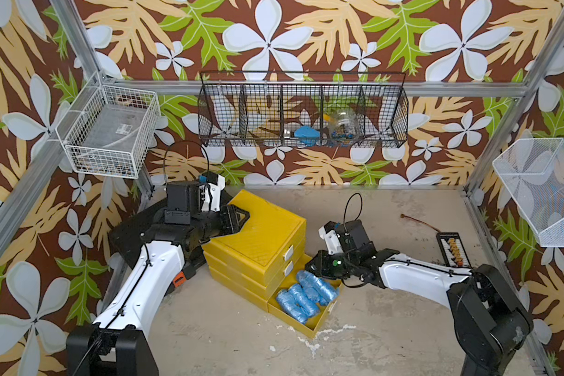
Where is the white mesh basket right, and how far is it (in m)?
(541, 174), 0.913 m
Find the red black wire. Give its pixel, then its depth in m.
(402, 215), 1.154 m
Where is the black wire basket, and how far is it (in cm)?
(262, 108), 98.2 cm
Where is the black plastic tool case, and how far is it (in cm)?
(194, 242), 64.1 cm
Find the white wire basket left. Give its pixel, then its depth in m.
(106, 128), 0.871 m
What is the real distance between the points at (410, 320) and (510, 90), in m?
0.708
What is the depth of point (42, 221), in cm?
74.2
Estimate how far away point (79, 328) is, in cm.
43.7
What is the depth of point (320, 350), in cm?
87.2
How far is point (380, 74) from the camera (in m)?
0.944
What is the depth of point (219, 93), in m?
0.946
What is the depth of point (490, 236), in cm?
116.3
